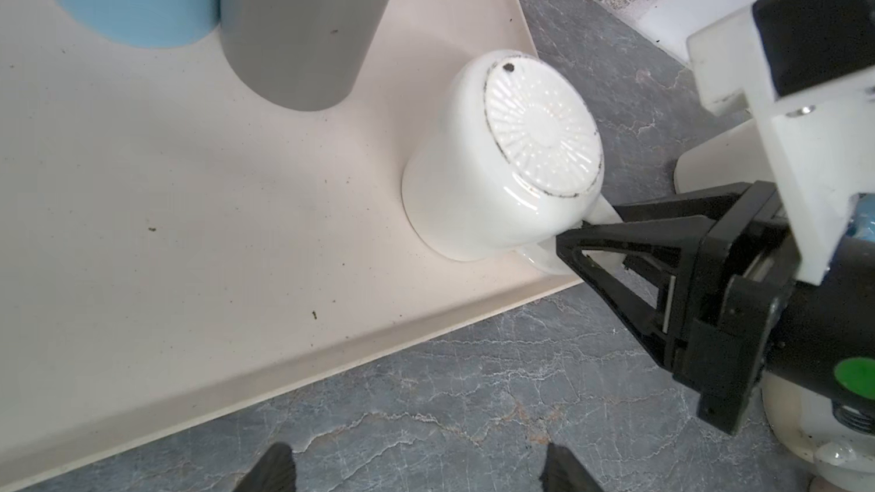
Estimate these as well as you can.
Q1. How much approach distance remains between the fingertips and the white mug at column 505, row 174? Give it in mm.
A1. 111

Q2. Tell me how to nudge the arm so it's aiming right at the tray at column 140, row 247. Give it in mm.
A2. 127 left, 5 up

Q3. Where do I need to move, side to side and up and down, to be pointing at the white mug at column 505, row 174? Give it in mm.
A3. 40 right, 32 up

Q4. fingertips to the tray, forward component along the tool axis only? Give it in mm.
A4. 98

